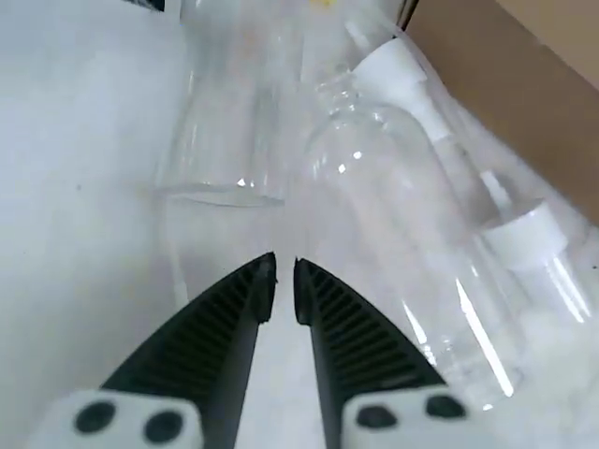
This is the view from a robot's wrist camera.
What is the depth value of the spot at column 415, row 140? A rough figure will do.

Around 17 centimeters.

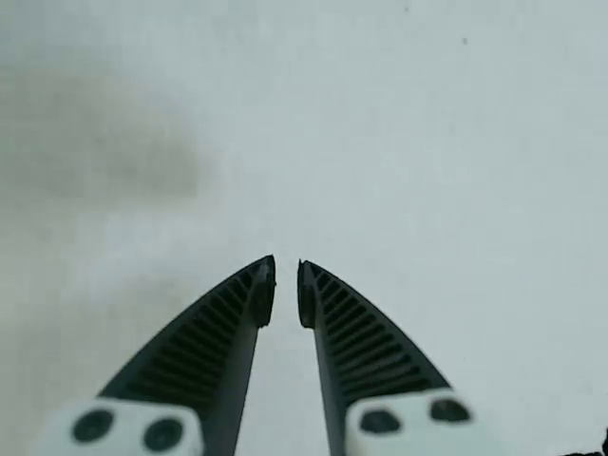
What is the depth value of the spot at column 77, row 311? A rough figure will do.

Around 15 centimeters.

